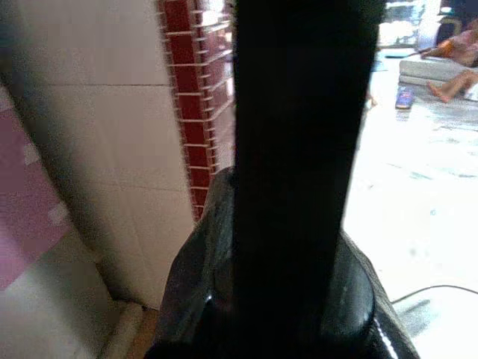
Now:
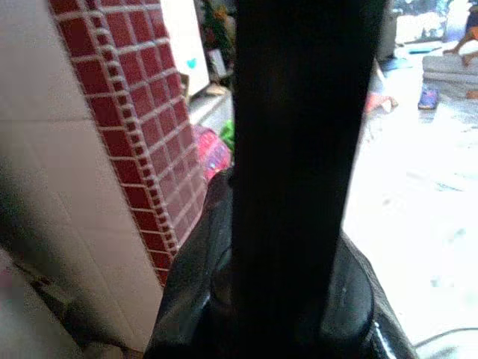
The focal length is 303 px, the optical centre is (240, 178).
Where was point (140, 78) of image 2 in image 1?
[216, 53]
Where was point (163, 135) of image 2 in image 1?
[221, 105]
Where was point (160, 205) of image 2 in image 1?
[215, 164]
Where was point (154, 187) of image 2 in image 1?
[213, 148]
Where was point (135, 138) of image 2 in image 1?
[207, 104]
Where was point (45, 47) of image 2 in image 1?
[142, 21]
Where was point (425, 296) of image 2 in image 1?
[405, 261]
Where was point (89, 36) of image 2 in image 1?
[187, 15]
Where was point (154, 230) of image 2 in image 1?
[206, 186]
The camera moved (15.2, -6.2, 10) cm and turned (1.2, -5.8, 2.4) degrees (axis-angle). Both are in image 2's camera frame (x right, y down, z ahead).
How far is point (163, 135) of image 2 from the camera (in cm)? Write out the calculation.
In image 1: (221, 105)
Lens distortion: small
Without the rotation = (221, 105) rotated by (-1.2, 5.8, -2.4) degrees = (249, 112)
Parallax in x = 249 - 163 = 86 px
Pixels from centre = 249 - 240 = 9 px
Depth = (focal length × move right - pixels from centre × move ahead) / parallax = (303 × 15.2 - 9 × 10) / 86 = (4605.6 - 90) / 86 = 4515.6 / 86 = 52.5 cm
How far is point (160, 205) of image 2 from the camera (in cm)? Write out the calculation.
In image 1: (215, 164)
Lens distortion: small
Without the rotation = (215, 164) rotated by (-1.2, 5.8, -2.4) degrees = (245, 171)
Parallax in x = 245 - 160 = 85 px
Pixels from centre = 245 - 240 = 5 px
Depth = (focal length × move right - pixels from centre × move ahead) / parallax = (303 × 15.2 - 5 × 10) / 85 = (4605.6 - 50) / 85 = 4555.6 / 85 = 53.6 cm
